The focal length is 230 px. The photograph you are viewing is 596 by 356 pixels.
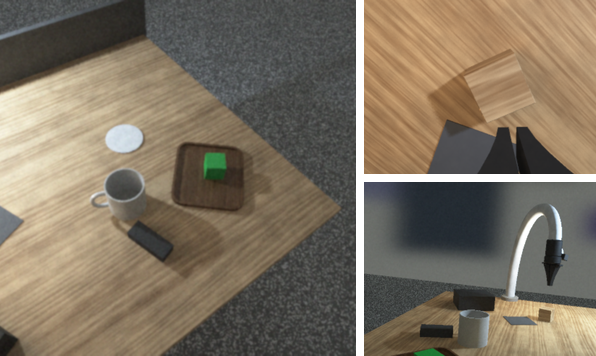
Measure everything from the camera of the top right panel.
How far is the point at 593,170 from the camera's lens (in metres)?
0.271

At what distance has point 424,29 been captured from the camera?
9.40 inches

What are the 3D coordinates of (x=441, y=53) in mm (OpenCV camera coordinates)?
(-42, -36, 244)

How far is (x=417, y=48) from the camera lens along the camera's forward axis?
24.4 cm

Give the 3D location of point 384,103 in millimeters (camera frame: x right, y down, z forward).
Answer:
(-110, 19, 261)

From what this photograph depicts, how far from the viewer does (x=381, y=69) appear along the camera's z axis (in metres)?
0.251

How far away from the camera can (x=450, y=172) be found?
27.7 centimetres

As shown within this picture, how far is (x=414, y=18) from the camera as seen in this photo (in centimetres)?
23.6

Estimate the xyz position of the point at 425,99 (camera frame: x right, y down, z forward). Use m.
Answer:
(-0.062, 0.014, 0.258)

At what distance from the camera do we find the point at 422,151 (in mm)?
274

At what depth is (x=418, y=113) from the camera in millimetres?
263

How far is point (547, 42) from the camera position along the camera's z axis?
0.237m

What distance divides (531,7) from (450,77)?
0.366 ft
